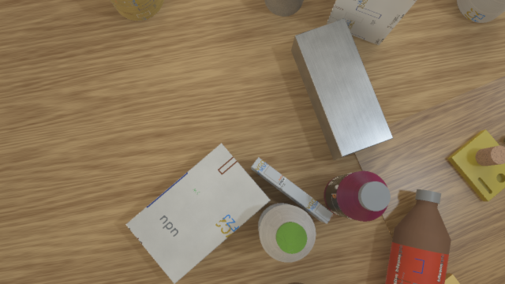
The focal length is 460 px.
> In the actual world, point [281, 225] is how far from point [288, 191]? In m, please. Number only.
0.113
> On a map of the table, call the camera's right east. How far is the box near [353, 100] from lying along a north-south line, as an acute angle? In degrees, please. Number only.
19
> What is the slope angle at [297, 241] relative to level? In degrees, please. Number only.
0
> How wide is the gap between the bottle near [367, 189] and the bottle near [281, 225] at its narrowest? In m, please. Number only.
0.037
